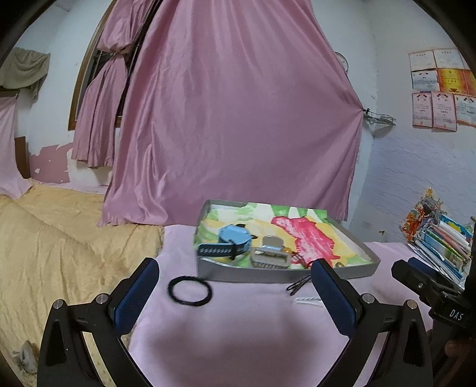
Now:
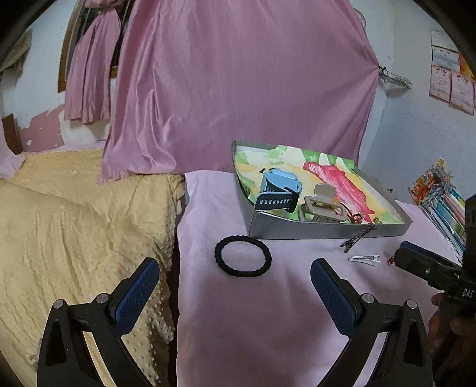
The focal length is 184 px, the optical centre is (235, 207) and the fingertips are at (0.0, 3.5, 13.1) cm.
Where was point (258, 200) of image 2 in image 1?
[198, 249]
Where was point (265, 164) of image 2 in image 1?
[234, 220]
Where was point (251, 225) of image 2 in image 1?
[199, 269]
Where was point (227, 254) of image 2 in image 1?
[178, 289]
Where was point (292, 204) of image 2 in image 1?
[233, 253]
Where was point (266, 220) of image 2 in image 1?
[210, 265]
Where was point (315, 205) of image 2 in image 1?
[263, 254]
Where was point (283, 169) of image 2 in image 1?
[249, 224]
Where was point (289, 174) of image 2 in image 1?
[241, 229]
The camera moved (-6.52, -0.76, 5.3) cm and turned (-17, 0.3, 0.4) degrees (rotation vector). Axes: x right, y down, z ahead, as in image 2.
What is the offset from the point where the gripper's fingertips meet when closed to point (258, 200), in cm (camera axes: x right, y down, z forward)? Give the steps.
In image 1: (198, 249)
Lens distortion: small
Corrected for the turn = (198, 249) rotated by (17, -0.3, -0.4) degrees = (198, 194)
Disparity in x = 198 - 258 = -60 px
Pixels from centre = 198 - 235 = -37 px
Depth = (focal length × move right - pixels from centre × move ahead) / disparity = (184 × (-6.52) - (-37) × 5.3) / (-60) = (-1199.68 - (-196.1)) / (-60) = -1003.58 / (-60) = 16.7 cm
Right of the camera = (x - centre x) × depth / focal length = (258 - 235) × 16.7 / 184 = 2.1 cm
Down from the camera = (y - centre y) × depth / focal length = (200 - 207) × 16.7 / 184 = -0.6 cm
Offset = (right, down, depth) - fingertips = (2.1, -0.6, 16.7) - (0.0, 3.5, 13.1) = (2.1, -4.1, 3.6) cm
Between the fingers? no
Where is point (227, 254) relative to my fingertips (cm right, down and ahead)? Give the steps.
In image 1: (178, 289)
Lens distortion: too large to triangulate
Depth by eye ≈ 17.5 cm
Right of the camera = (x - centre x) × depth / focal length = (227 - 235) × 17.5 / 184 = -0.8 cm
Down from the camera = (y - centre y) × depth / focal length = (254 - 207) × 17.5 / 184 = 4.5 cm
Offset = (right, down, depth) - fingertips = (-0.8, 4.5, 17.5) - (0.0, 3.5, 13.1) = (-0.8, 1.0, 4.4) cm
Between the fingers? no
